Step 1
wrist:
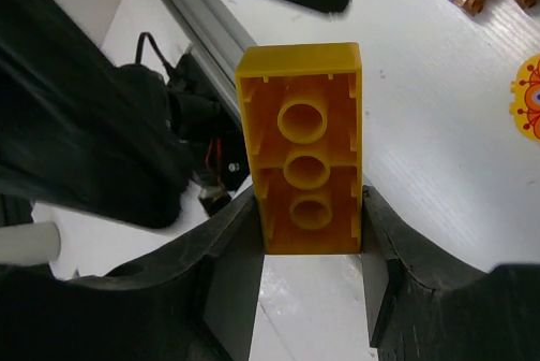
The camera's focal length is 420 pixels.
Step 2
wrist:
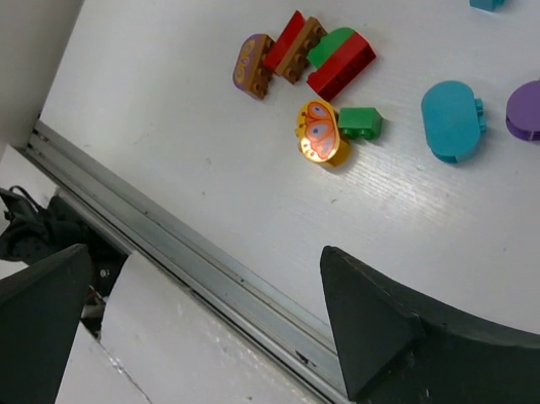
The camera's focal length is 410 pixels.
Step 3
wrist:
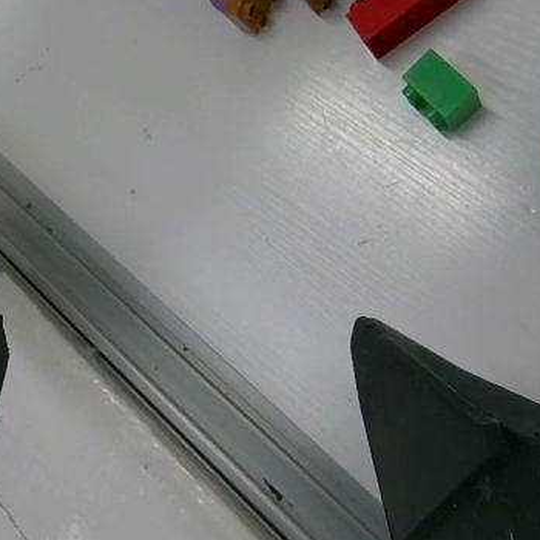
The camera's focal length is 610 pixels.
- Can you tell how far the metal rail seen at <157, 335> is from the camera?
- 412 millimeters
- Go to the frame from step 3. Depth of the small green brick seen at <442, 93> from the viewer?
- 290 millimeters
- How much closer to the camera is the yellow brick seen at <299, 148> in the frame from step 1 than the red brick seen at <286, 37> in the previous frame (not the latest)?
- 301 millimeters
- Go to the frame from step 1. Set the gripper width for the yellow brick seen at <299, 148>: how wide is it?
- 31 millimeters
